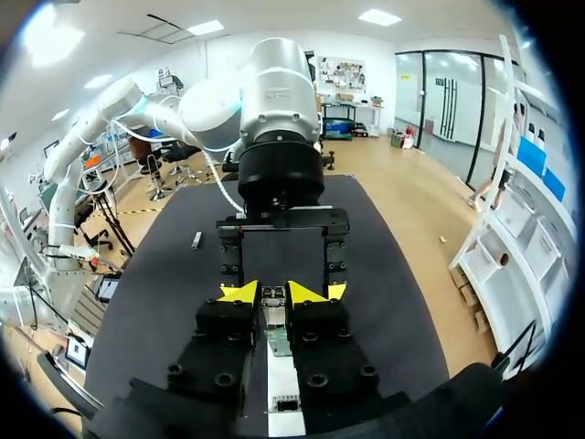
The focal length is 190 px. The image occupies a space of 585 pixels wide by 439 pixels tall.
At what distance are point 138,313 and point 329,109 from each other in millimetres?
4067

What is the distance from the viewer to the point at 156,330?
0.841 feet

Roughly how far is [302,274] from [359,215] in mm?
239

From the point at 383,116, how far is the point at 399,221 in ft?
10.715

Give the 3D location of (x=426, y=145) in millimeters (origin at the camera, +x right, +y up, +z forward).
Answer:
(2981, 1387, 2947)

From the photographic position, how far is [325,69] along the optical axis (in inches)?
115.78

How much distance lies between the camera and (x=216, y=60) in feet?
8.564

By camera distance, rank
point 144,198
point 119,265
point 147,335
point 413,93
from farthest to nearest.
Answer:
point 413,93, point 144,198, point 119,265, point 147,335

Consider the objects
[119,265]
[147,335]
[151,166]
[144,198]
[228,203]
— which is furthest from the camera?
[144,198]

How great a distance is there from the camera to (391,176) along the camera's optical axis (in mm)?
2170

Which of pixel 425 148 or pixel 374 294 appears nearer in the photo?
pixel 374 294

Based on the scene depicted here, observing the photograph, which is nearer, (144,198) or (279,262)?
(279,262)

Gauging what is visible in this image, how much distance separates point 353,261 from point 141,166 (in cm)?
266.9

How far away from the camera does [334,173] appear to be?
2294mm

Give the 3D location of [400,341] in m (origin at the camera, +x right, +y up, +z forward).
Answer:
(0.195, -0.208, 0.216)

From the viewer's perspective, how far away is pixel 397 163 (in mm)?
2488

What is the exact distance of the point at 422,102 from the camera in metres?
2.600

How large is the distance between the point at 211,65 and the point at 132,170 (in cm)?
277.8

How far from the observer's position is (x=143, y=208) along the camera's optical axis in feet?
6.826

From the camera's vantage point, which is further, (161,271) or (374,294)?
(161,271)

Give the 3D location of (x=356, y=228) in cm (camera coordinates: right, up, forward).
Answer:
(18.6, -3.6, 44.8)

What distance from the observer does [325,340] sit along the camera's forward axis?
0.212 feet

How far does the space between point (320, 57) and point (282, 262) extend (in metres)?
3.998
